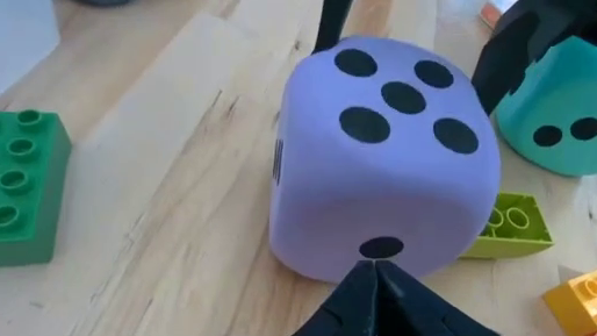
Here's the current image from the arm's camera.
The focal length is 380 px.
- If the green brick @ (20, 141) were removed, would the number of items to the right of the gripper, from the camera's view, go down?
= no
- In photo terms, if a rope tied to the green brick @ (20, 141) is pulled leftwards, does the green brick @ (20, 141) move toward the centre or away from the centre?
= away from the centre
- In a horizontally flipped, selfie-style version of this photo, is the teal die @ (595, 102) on the left or right?
= left
